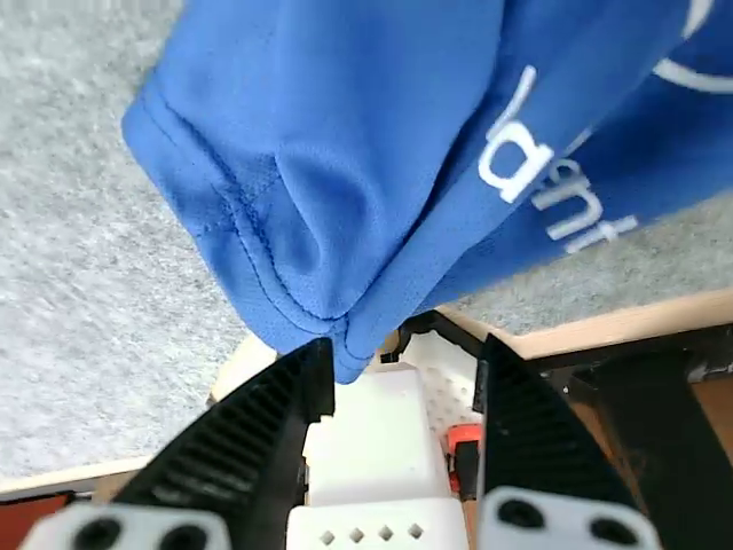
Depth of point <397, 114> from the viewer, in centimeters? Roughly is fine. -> 13 cm or so.
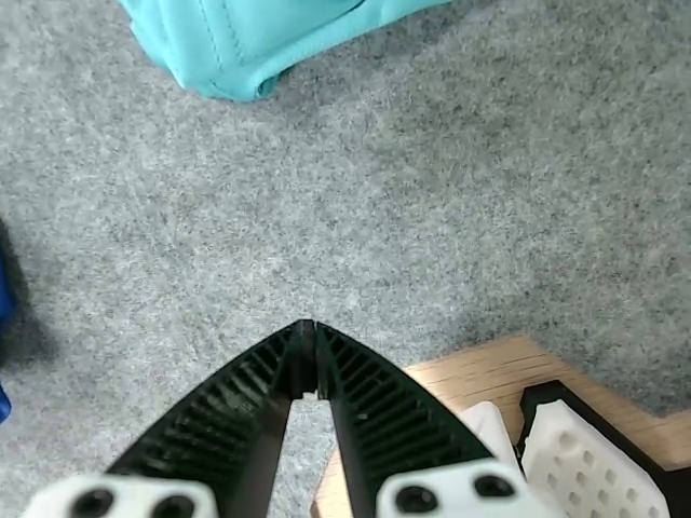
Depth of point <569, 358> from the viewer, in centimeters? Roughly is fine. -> 18 cm or so.
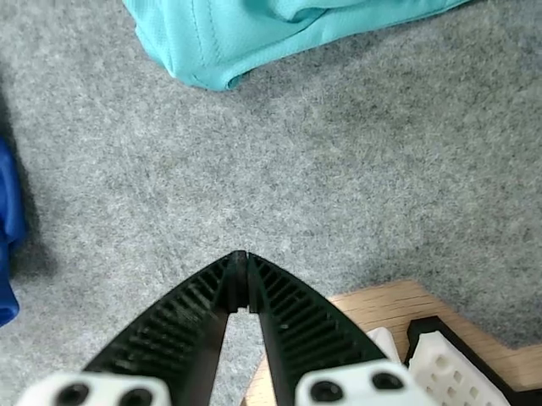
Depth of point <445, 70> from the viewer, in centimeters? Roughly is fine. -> 17 cm or so.
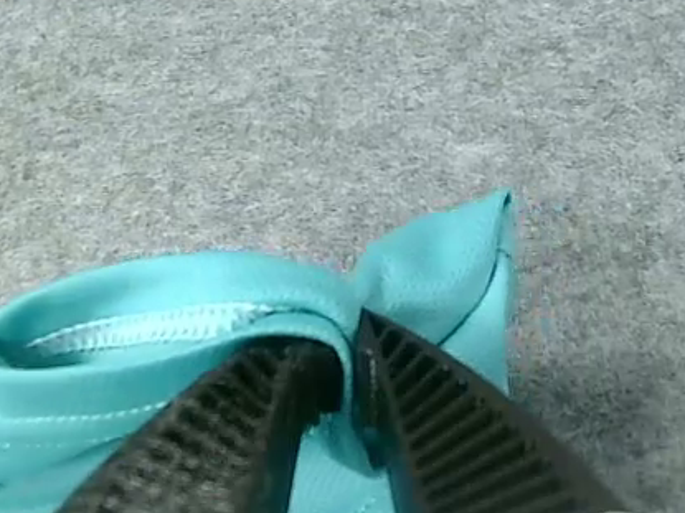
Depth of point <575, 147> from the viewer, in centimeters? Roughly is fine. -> 21 cm or so.
